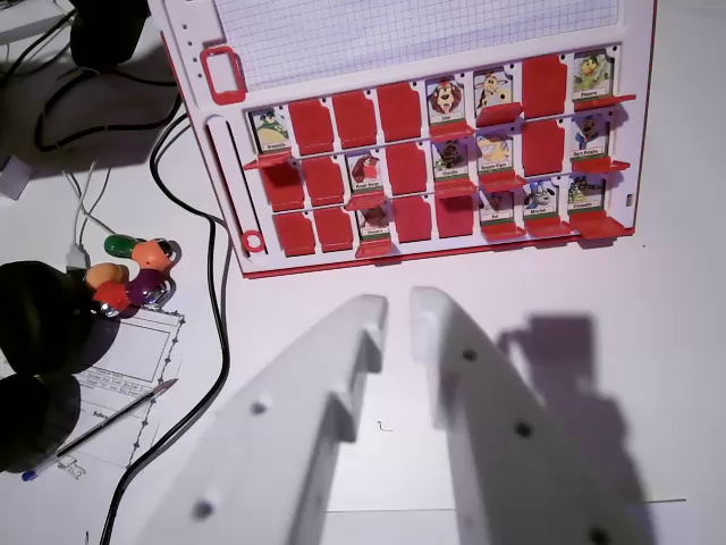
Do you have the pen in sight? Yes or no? yes
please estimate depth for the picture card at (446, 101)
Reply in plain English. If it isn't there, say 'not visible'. The picture card at (446, 101) lies at roughly 10.6 in from the camera.
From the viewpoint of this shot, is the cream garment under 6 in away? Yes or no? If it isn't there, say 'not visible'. not visible
